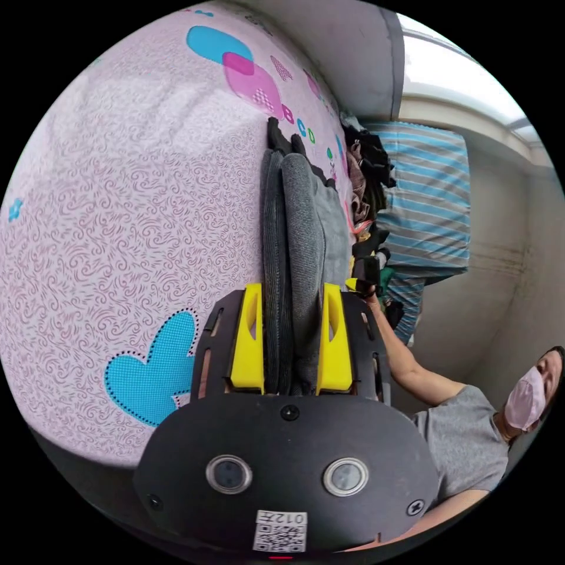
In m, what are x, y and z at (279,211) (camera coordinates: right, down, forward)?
(-0.005, -0.074, 0.154)

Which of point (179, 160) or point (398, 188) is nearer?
point (179, 160)

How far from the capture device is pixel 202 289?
0.394 feet

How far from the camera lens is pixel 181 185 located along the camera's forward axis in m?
0.092

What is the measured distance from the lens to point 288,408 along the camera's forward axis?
4.9 centimetres

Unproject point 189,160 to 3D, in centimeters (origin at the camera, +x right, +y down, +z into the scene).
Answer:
(-7.2, -9.5, 9.2)

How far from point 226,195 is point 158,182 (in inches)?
2.47

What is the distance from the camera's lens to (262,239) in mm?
178

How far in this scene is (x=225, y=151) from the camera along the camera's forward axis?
4.60 inches

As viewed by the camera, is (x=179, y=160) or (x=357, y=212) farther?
(x=357, y=212)

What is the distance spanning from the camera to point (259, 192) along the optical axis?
0.166m

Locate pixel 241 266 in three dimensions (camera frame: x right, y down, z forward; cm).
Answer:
(-4.2, -1.9, 15.6)

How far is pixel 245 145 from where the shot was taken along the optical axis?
0.442 ft

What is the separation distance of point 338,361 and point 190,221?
0.129 meters

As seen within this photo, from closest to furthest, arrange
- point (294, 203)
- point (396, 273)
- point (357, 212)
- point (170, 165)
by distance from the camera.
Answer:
1. point (170, 165)
2. point (294, 203)
3. point (357, 212)
4. point (396, 273)

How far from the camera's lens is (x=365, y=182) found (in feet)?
2.263

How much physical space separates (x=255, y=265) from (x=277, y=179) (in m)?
0.094

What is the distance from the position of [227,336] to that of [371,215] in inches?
38.41

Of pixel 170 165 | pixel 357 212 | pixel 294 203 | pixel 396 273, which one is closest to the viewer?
pixel 170 165

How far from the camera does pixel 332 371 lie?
0.213 ft

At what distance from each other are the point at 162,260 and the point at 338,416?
12.4 cm

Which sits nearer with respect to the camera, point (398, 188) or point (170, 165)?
point (170, 165)
